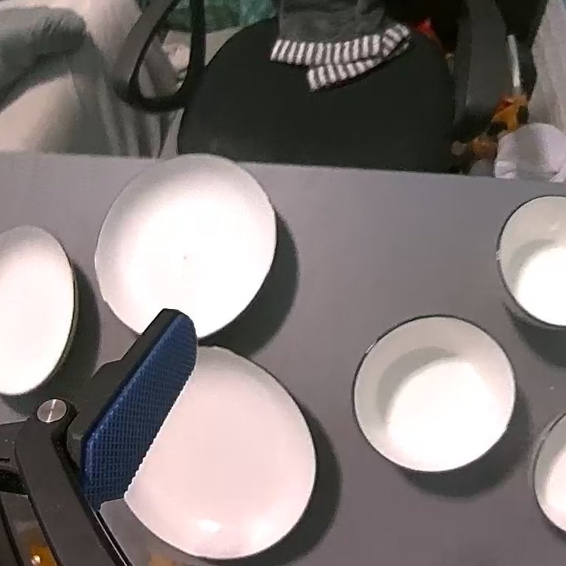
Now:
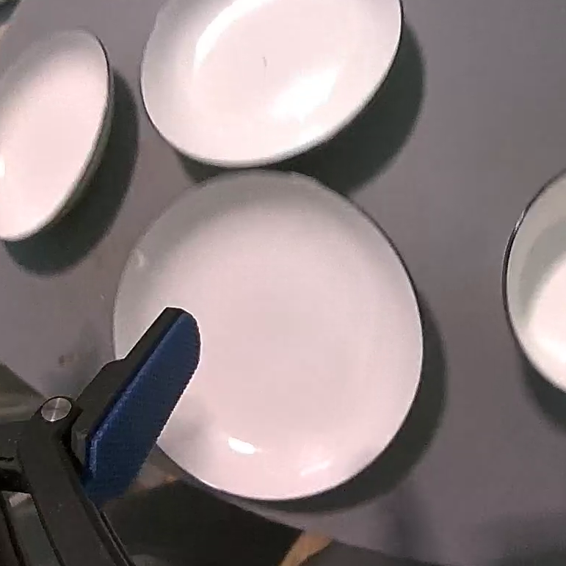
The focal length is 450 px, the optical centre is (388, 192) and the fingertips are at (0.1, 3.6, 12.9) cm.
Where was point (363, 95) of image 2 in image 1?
[255, 284]
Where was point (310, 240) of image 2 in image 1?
[229, 388]
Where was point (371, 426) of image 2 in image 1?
[289, 505]
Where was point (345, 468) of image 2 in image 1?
[275, 533]
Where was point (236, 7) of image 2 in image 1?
[159, 216]
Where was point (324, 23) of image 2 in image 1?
[223, 229]
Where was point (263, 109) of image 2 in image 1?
[187, 296]
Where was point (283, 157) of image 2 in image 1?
[206, 334]
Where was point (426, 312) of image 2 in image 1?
[315, 427]
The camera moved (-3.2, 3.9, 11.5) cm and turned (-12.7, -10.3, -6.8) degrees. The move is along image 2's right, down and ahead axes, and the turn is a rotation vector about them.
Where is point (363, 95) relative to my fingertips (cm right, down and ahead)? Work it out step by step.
Match in image 1: (255, 284)
Lens distortion: too large to triangulate
Estimated depth ≈ 23.3 cm
Right of the camera = (x - centre x) · depth / focal length = (363 - 388) · 23.3 / 450 = -1.3 cm
Down from the camera = (y - centre y) · depth / focal length = (95 - 192) · 23.3 / 450 = -5.0 cm
Offset = (right, down, depth) - fingertips = (-1.3, -5.0, 23.3) - (0.1, 3.6, 12.9) = (-1.4, -8.6, 10.4) cm
Between the fingers? no
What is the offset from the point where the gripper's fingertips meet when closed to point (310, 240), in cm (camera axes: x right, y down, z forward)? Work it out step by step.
Match in image 1: (229, 388)
Lens distortion: too large to triangulate
Estimated depth ≈ 22.6 cm
Right of the camera = (x - centre x) · depth / focal length = (310 - 388) · 22.6 / 450 = -3.9 cm
Down from the camera = (y - centre y) · depth / focal length = (240 - 192) · 22.6 / 450 = 2.4 cm
Offset = (right, down, depth) - fingertips = (-3.9, 2.4, 22.6) - (0.1, 3.6, 12.9) = (-4.0, -1.2, 9.7) cm
Between the fingers? no
